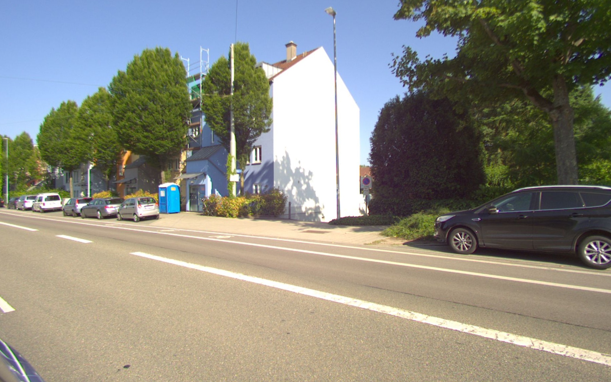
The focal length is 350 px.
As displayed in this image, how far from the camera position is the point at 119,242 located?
421 inches

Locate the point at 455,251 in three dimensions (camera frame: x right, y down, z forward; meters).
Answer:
(3.96, 1.56, 9.45)

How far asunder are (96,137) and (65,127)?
33.3ft

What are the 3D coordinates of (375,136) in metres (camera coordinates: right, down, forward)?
(3.32, -2.52, 16.91)

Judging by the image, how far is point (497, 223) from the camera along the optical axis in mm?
8664

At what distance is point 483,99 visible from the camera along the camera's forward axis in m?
13.4

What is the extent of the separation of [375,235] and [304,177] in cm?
1485

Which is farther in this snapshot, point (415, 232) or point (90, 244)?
point (415, 232)

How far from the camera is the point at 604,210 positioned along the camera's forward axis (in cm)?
737

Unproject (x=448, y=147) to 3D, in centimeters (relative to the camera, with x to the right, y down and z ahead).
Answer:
(639, -189, 1584)

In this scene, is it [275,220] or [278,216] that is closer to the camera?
[275,220]

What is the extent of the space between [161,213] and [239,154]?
27.1 feet

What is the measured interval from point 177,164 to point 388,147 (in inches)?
908

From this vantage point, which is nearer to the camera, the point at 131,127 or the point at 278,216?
the point at 278,216

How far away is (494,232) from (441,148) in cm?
751

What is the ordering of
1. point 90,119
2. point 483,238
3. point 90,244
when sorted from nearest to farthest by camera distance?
point 483,238, point 90,244, point 90,119

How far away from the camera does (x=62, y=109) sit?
4194cm

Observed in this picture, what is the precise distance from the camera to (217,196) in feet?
74.1

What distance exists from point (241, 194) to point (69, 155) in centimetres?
3097

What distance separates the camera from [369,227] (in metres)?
15.4

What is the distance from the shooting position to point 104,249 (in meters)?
9.27

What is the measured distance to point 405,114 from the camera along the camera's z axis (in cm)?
1652

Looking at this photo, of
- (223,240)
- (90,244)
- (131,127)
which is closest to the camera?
(90,244)
